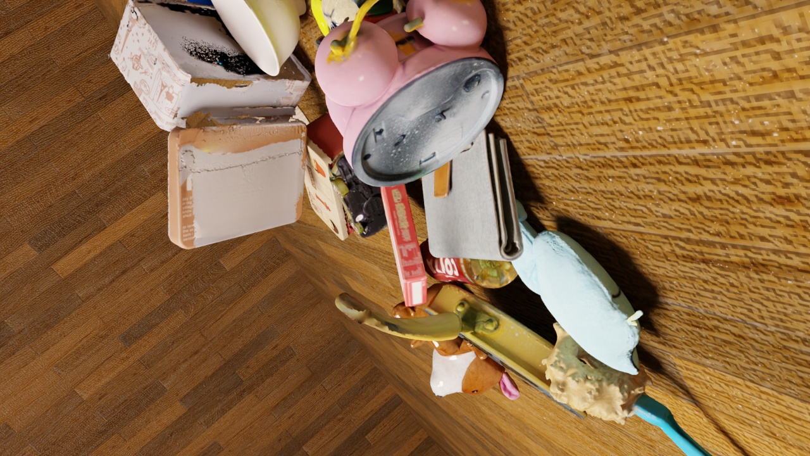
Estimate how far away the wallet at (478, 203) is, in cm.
49.1
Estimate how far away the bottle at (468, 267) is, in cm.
61.4
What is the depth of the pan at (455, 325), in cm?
55.7
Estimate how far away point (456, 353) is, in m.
0.75
